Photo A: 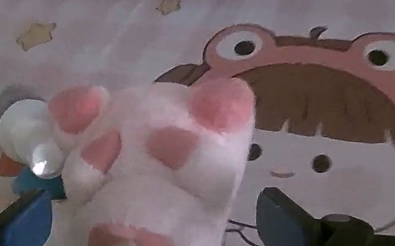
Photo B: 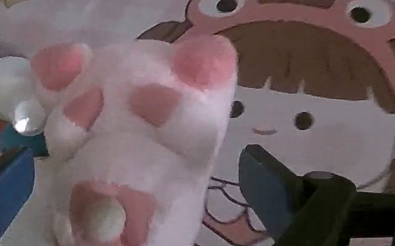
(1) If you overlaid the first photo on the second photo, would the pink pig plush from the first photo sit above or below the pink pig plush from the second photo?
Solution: below
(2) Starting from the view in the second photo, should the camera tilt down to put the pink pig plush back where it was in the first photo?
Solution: no
